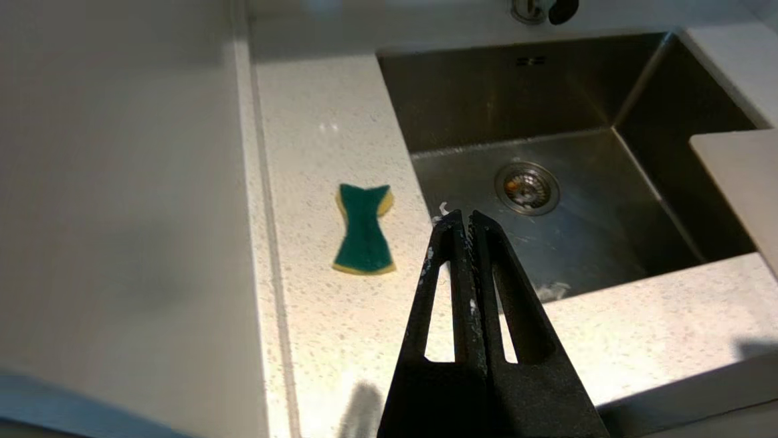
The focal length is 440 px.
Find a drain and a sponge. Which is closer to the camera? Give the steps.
Drain: at (524, 183), depth ≈ 76.0 cm
Sponge: at (364, 258), depth ≈ 39.5 cm
Comparison: 39.5 < 76.0
Closer: sponge
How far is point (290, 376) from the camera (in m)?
0.334
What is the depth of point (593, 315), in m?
0.402
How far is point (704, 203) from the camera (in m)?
0.690
